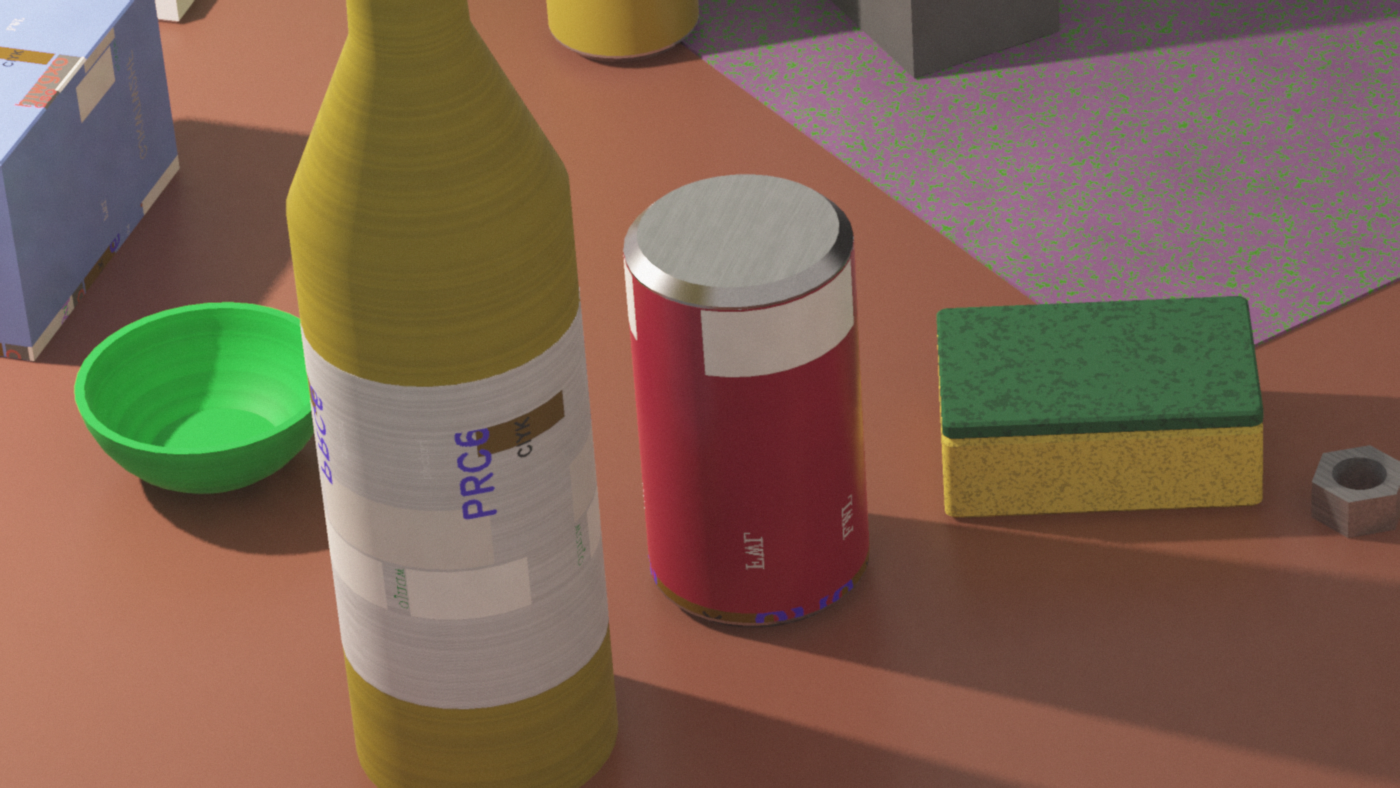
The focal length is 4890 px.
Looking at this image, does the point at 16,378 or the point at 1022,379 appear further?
the point at 16,378

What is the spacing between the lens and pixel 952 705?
1409 mm

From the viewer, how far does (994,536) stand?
1.473m

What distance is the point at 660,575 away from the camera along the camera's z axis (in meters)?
1.450

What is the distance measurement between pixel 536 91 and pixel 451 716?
15.24 inches

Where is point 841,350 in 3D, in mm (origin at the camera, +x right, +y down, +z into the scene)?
(41, -12, 1400)

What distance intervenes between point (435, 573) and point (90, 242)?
1.048 ft

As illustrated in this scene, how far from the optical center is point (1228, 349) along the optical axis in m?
1.482

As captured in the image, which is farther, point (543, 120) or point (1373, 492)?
point (543, 120)

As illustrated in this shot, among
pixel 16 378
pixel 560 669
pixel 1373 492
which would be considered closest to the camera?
pixel 560 669

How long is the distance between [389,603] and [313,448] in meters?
0.195

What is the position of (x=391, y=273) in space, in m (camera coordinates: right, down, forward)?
(-0.080, -0.031, 1.274)

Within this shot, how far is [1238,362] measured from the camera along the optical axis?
147.6 centimetres

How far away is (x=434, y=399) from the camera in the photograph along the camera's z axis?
129.6 centimetres

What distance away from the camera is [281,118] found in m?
1.690

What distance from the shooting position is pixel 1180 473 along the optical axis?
4.818 feet

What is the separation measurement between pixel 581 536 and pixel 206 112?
39.8 cm
